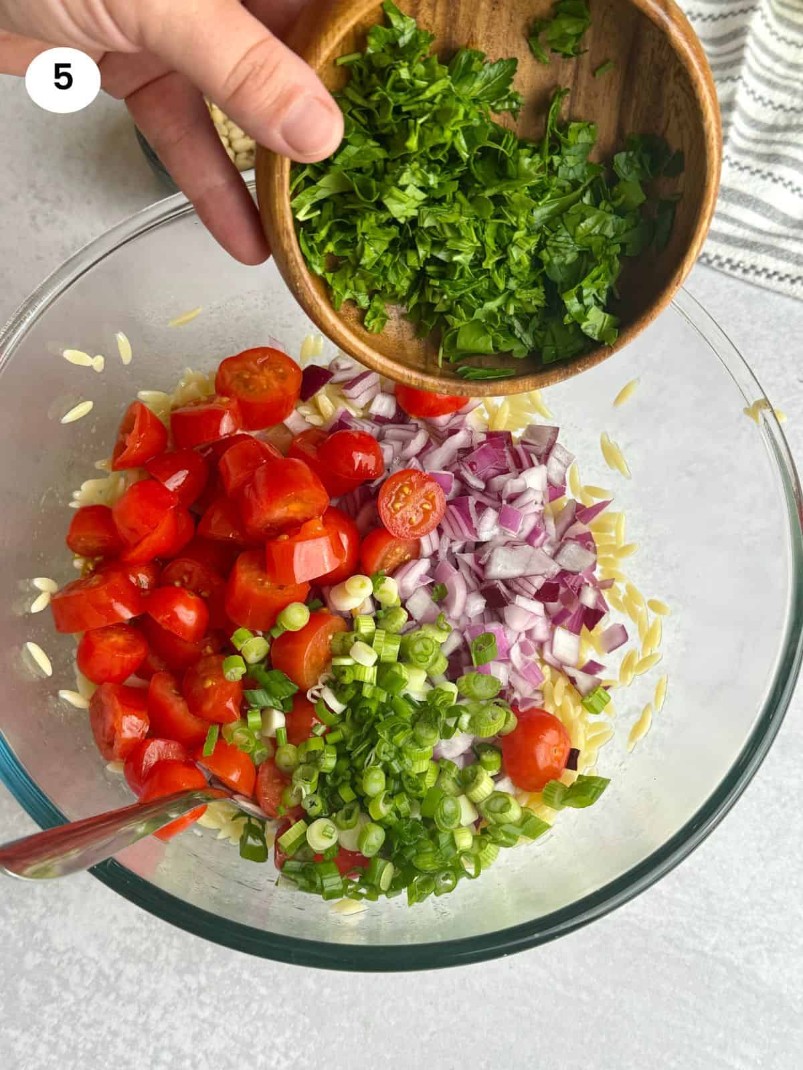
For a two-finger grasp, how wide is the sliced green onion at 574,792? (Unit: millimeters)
10 mm
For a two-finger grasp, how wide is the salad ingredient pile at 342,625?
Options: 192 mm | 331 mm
192 mm
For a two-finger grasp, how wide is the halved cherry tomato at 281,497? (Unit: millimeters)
22 mm
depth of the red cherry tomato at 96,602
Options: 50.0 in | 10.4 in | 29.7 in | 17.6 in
17.6 in
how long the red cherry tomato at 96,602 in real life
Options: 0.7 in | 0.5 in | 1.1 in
1.1 in
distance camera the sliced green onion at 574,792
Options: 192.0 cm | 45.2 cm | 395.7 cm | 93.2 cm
45.2 cm
